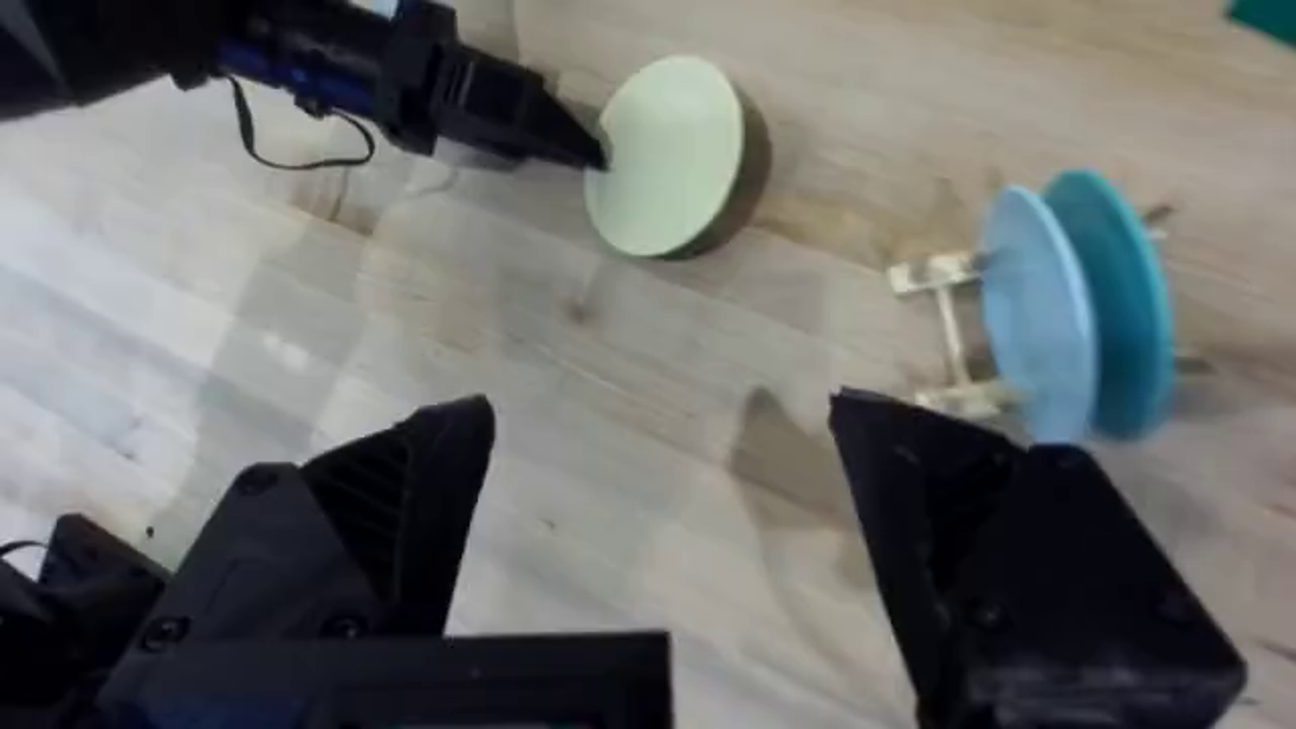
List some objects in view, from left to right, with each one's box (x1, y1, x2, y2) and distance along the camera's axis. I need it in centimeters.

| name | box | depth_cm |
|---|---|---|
| light blue plate | [982, 186, 1098, 443] | 30.9 |
| light blue plate | [1045, 170, 1174, 439] | 27.4 |

